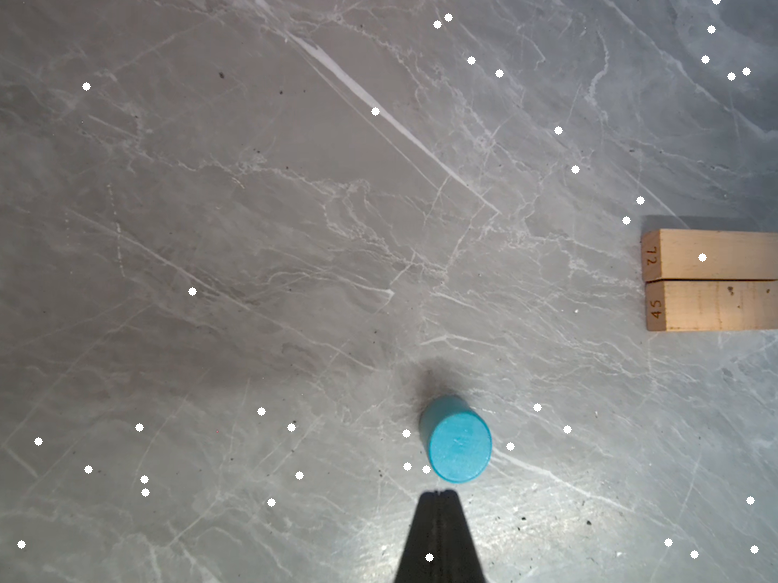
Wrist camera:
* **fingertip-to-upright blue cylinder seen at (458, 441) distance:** 6.0 centimetres
